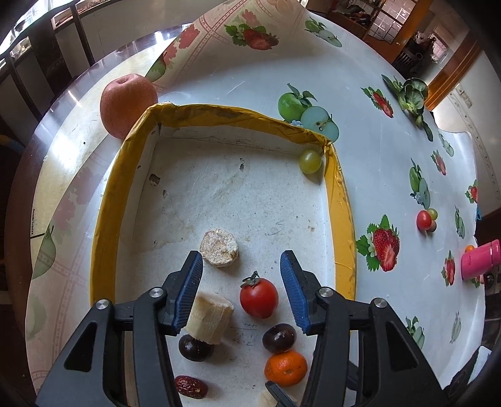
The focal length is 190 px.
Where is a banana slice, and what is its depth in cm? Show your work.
Pixel: (220, 248)
Endpoints: (210, 230), (227, 265)
Span in pixels = √((227 − 210)² + (265 − 230)²) = 39 px
Real span ≈ 3.1 cm
Distance = focal length × real span ÷ span in pixels = 190 × 3.1 ÷ 39 = 15.1 cm
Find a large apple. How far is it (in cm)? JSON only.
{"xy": [128, 105], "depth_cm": 14.5}
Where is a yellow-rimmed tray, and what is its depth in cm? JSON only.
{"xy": [340, 200], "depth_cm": 16.1}
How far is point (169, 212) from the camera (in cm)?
16.1
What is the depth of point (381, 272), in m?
0.18
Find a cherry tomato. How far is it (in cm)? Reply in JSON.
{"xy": [259, 297], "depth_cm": 12.7}
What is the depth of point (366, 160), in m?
0.22
